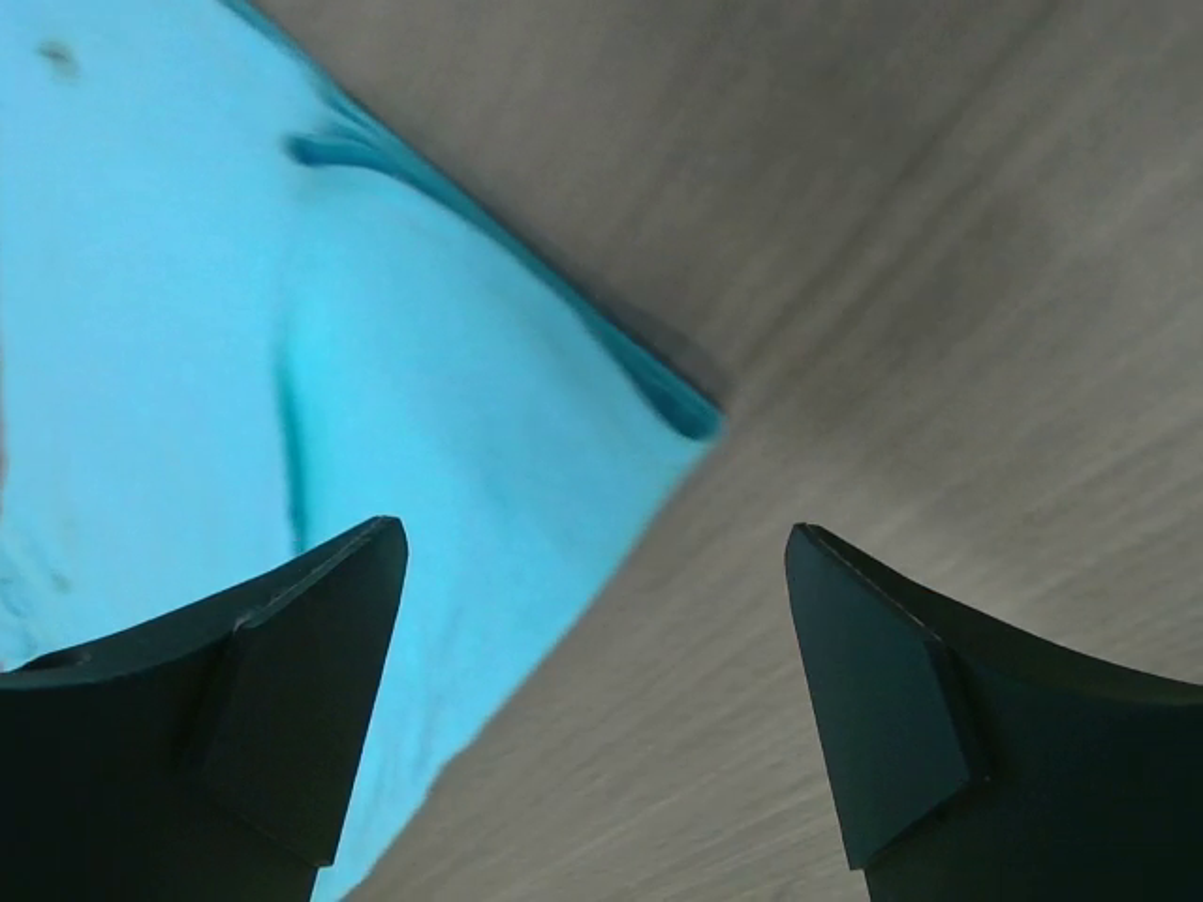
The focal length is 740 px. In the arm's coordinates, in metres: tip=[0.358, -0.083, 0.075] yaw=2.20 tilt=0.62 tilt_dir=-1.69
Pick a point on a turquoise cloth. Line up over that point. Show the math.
Turquoise cloth: pixel (277, 339)
Where the gripper would land: (699, 428)
Error right in the picture ≈ -0.156 m
Error up in the picture ≈ 0.001 m
Picture right, in the arm's axes = (cos(yaw), sin(yaw)) = (cos(2.20), sin(2.20)) = (-0.589, 0.808)
Picture up, in the arm's axes = (-sin(yaw), cos(yaw)) = (-0.808, -0.589)
Move = error right × picture right + error up × picture up = -0.156 × (-0.589, 0.808) + 0.001 × (-0.808, -0.589) = (0.091, -0.127) m
New position = tip + move = (0.358, -0.083) + (0.091, -0.127) = (0.449, -0.210) m
Distance to move = √(0.091² + (-0.127)²) = 0.156 m
Already lined up (within 0.02 m)? 0.156 ≥ 0.02, so no
